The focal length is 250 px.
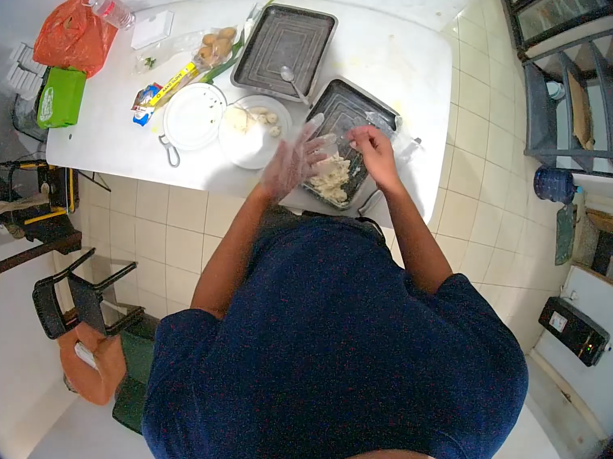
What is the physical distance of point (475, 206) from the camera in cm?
146.0

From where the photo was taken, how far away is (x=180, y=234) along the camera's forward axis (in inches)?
57.79

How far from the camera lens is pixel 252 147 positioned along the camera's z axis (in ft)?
2.23

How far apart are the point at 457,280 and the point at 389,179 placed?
0.23m

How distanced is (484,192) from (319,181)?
147.3cm

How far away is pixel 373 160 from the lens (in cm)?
44.3

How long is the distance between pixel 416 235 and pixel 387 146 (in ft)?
0.59

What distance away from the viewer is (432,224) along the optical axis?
1.49 meters

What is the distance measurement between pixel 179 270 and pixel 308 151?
144.4 centimetres

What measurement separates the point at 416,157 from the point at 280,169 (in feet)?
1.47

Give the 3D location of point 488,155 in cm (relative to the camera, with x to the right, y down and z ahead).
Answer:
(132.2, -52.6, 138.1)

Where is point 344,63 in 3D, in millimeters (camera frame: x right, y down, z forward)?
(123, -525, 649)

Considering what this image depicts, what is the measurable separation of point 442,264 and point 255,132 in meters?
0.59

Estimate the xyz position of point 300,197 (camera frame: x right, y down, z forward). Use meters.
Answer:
(-0.018, -0.090, 0.687)

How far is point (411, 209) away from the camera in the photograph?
44.8 cm

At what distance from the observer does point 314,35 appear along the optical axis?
61.3 cm

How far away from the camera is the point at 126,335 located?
1316 mm

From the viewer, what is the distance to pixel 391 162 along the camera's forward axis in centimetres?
44.6
